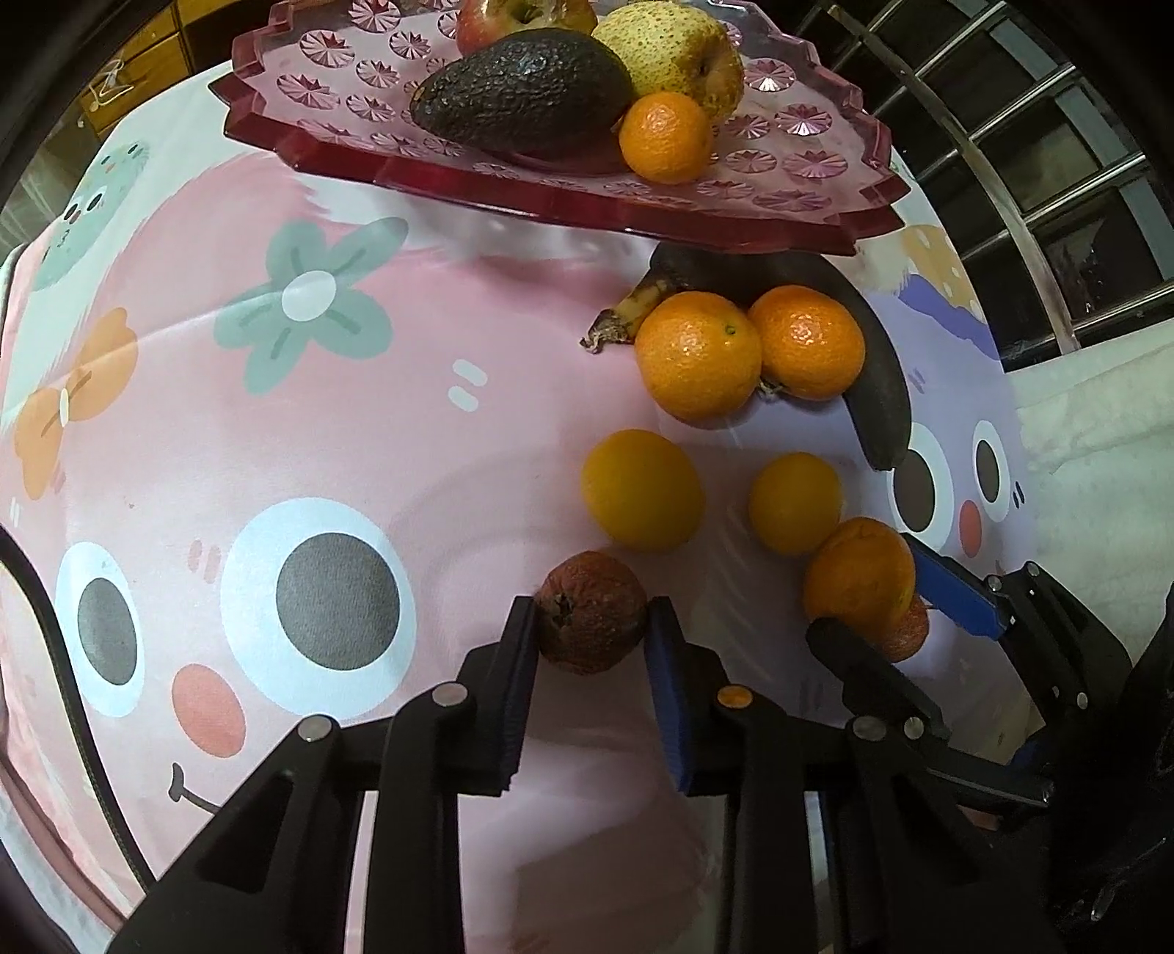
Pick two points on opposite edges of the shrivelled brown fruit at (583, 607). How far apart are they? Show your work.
Physical size: about 3.1 cm
Opposite edges: (554, 568), (622, 660)
Apparent size = sqrt((622 - 554)^2 + (660 - 568)^2) = 114 px
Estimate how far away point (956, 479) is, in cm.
19.2
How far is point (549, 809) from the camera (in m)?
0.125
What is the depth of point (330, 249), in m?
0.129
